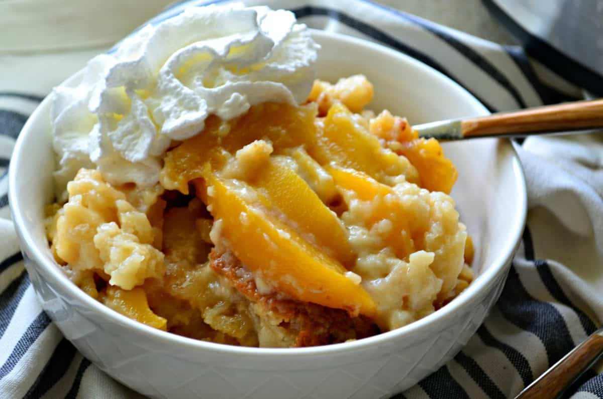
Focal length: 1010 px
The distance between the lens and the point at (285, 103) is 0.316 metres.
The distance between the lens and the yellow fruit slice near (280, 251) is 0.273 metres.
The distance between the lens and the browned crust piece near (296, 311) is 0.276 metres.
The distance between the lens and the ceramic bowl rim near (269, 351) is 0.256 metres.
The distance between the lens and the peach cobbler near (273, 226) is 0.276 metres.
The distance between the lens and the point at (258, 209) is 0.282 metres.
